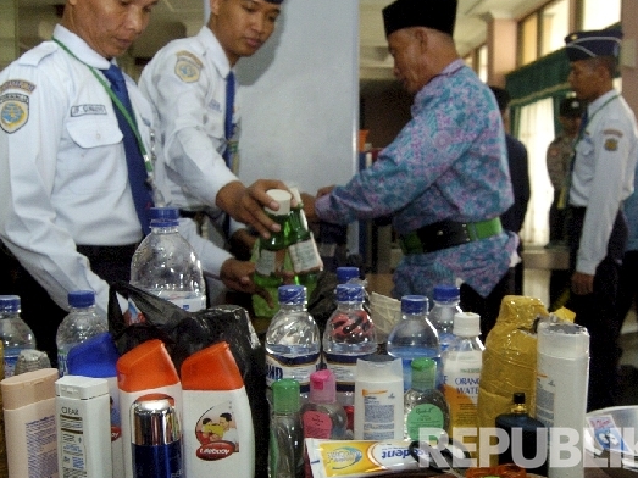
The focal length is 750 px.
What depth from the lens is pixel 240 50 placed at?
246cm

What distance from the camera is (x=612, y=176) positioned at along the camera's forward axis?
137 inches

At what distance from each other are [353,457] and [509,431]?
0.20 m

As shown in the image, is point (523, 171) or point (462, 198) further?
point (523, 171)

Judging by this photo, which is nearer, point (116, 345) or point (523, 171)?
point (116, 345)

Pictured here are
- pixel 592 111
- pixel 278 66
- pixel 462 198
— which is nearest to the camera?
pixel 462 198

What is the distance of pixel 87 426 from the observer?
0.91 m

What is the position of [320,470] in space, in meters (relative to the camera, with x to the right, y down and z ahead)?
(0.00, 0.29, 0.93)

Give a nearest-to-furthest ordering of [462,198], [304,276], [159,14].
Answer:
[304,276], [462,198], [159,14]

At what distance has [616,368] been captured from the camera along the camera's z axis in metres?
3.57

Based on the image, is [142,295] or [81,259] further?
[81,259]

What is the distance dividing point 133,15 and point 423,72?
0.99 m

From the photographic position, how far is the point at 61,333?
1262 mm

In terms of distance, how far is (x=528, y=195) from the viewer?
14.5ft

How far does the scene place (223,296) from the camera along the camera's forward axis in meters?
2.67

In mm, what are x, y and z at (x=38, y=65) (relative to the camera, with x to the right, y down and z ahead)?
(-621, -384, 1697)

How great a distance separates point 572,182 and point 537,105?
7307mm

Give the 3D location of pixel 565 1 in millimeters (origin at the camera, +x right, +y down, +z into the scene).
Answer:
(3095, -2972, 9396)

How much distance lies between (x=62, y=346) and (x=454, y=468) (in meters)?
0.69

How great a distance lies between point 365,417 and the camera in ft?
3.30

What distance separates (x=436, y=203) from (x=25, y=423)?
1.60 meters

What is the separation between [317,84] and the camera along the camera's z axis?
312 centimetres

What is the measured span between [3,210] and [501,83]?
10.5 meters
